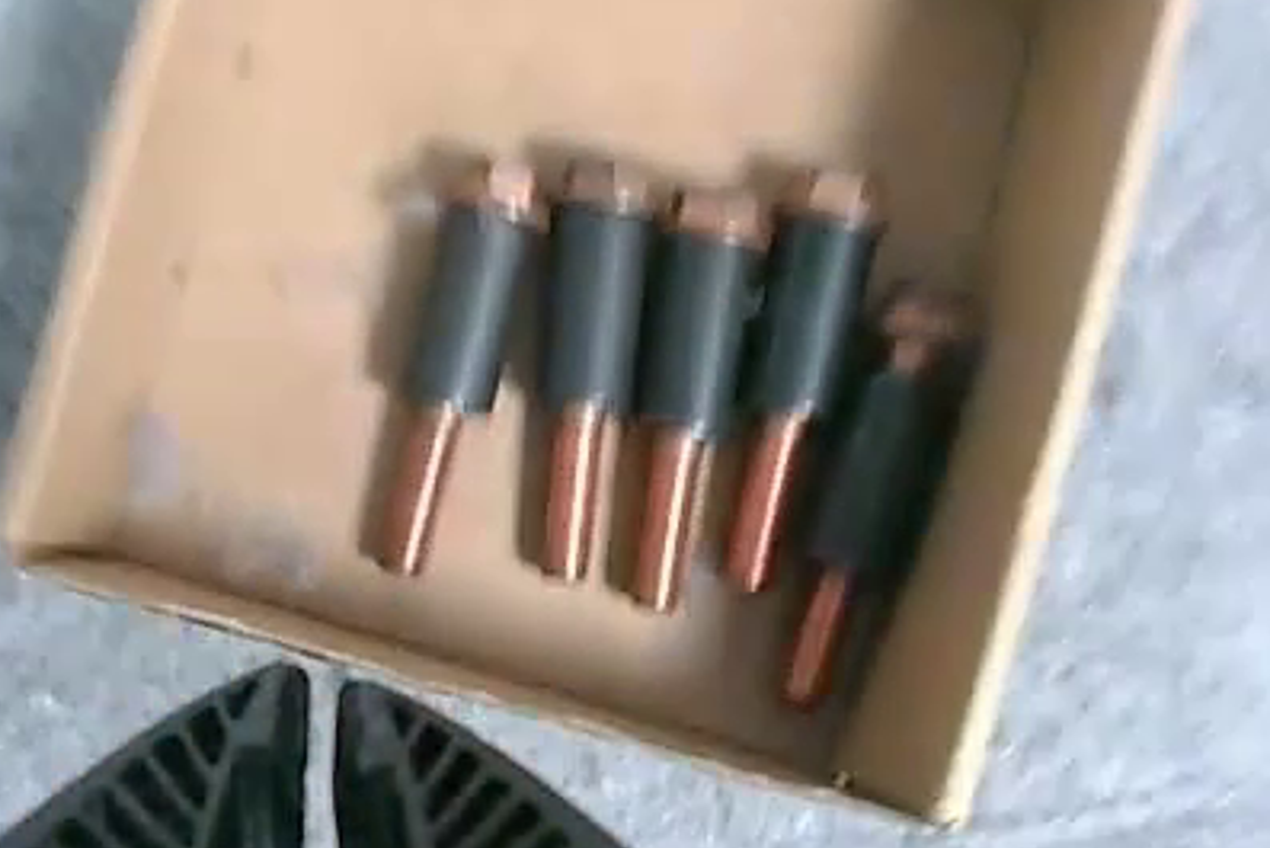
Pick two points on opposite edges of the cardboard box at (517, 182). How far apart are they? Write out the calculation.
True size ~ 15.2 cm
Edges: (122, 71), (1098, 346)
Size in pixels = sqrt((1098 - 122)**2 + (346 - 71)**2) = 1014 px
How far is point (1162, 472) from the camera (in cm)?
26.3
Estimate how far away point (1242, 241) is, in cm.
26.6
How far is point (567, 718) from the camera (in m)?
0.229
